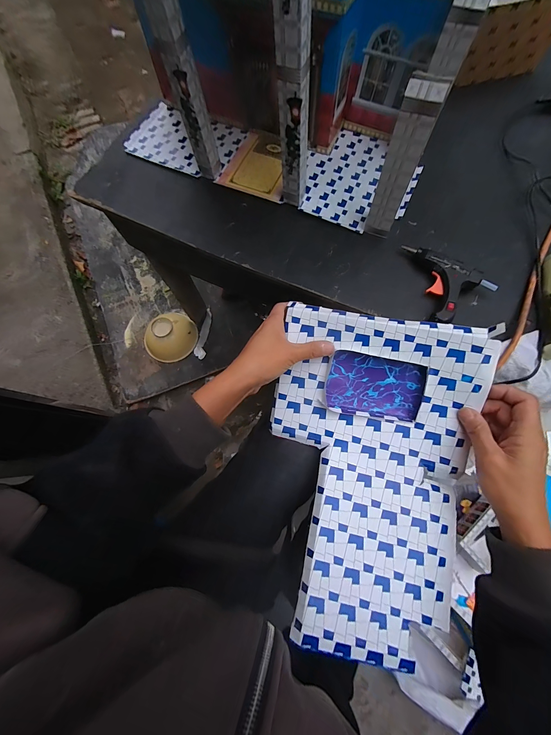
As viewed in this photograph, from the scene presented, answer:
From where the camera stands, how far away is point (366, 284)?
450mm

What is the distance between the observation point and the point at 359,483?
353 millimetres

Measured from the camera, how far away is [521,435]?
28.5 cm

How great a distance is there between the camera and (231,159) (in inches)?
21.24

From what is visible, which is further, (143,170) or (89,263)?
(89,263)

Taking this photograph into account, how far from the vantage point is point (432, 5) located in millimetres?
391

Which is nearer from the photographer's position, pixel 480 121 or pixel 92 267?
pixel 480 121

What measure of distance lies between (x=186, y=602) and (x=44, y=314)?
1018 millimetres

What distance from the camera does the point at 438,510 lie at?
342 mm

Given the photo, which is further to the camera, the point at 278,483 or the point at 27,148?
the point at 27,148

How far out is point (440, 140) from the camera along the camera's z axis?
1.745 ft

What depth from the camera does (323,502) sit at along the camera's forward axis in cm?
34.5

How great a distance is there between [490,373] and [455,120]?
0.550 m

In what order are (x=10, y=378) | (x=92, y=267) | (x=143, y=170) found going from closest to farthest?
1. (x=143, y=170)
2. (x=10, y=378)
3. (x=92, y=267)

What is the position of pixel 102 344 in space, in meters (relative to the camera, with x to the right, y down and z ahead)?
(-0.591, -0.080, 0.983)

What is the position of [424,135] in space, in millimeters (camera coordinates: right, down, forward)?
(172, -268, 332)

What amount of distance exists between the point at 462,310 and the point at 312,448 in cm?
30.7

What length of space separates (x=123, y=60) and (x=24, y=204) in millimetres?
1023

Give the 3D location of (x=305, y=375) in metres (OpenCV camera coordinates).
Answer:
(0.040, 0.010, 0.376)

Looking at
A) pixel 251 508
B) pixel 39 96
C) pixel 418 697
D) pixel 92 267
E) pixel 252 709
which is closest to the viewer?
pixel 252 709

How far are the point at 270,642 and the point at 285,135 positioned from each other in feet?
1.817

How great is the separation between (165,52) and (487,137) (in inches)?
22.14

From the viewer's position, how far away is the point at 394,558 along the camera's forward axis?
0.330 m
